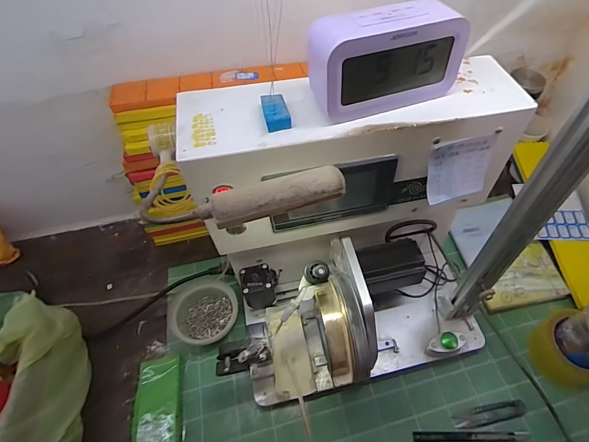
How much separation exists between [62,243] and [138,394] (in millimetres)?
338

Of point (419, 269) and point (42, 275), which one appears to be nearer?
point (419, 269)

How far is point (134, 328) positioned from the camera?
58.7 cm

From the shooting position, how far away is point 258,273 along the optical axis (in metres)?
0.505

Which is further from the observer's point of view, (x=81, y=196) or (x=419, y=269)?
(x=81, y=196)

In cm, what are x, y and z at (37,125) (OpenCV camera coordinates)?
(-40.8, -15.4, 61.7)

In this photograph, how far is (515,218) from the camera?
1.083ft

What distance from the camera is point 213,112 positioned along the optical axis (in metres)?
0.342

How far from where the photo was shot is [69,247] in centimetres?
69.3

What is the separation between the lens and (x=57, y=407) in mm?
475

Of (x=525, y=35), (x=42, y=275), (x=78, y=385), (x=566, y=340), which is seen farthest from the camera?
(x=42, y=275)

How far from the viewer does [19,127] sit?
600 millimetres

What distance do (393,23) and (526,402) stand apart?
0.511 meters

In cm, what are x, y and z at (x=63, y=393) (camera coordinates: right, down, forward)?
(-29.5, 22.3, 49.4)

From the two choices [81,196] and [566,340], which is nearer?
[566,340]

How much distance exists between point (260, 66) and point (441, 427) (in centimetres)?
56.6

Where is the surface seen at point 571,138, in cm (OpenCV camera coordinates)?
(21.4, -6.4, 25.3)

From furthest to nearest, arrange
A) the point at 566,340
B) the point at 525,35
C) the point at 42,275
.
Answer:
the point at 42,275 → the point at 525,35 → the point at 566,340

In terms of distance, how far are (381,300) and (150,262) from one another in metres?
0.413

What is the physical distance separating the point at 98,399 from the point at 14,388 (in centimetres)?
10.1

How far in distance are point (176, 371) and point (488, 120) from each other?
1.711ft

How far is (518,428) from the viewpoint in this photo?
44.9 cm

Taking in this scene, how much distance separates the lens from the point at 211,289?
1.909 feet
